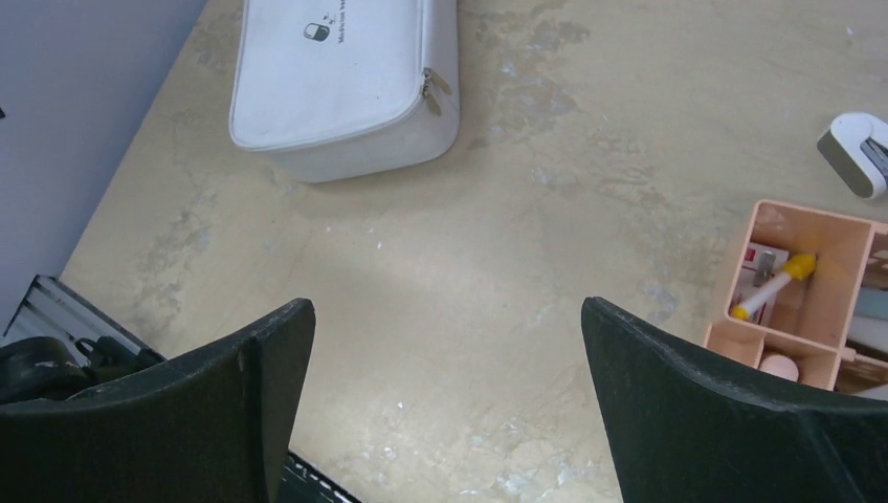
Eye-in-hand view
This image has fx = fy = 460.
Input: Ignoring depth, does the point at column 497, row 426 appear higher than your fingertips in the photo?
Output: no
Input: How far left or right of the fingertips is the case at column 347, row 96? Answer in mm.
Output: left: 99 mm
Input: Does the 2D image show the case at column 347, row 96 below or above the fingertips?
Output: above
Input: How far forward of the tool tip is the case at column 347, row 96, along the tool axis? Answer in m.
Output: around 0.310 m
